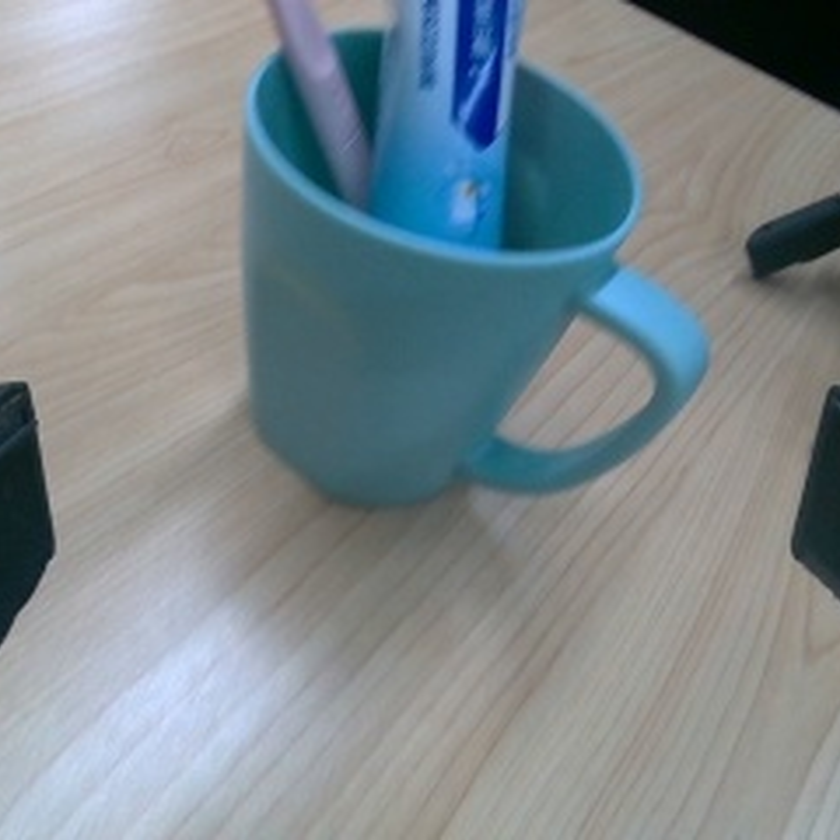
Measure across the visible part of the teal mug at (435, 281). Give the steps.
Physical size ≈ 8.8 cm
Edge pixels: (246, 281), (649, 281)
Size in pixels = 649 - 246 = 403 px
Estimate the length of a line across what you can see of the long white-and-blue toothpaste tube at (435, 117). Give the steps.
Physical size ≈ 2.7 cm
Edge pixels: (380, 113), (506, 124)
Size in pixels = sqrt((506 - 380)^2 + (124 - 113)^2) = 126 px
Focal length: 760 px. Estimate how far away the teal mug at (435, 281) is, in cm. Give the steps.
Distance = focal length * physical size / size in pixels = 760 * 8.8 / 403 = 16.6 cm
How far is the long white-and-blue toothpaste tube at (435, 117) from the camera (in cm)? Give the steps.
Distance = focal length * physical size / size in pixels = 760 * 2.7 / 126 = 16.3 cm
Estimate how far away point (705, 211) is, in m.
0.355
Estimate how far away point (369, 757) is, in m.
0.179
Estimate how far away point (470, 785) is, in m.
0.180
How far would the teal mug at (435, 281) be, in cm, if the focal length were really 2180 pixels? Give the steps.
Distance = focal length * physical size / size in pixels = 2180 * 8.8 / 403 = 47.6 cm
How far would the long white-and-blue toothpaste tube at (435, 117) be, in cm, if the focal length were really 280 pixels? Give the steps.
Distance = focal length * physical size / size in pixels = 280 * 2.7 / 126 = 6.0 cm
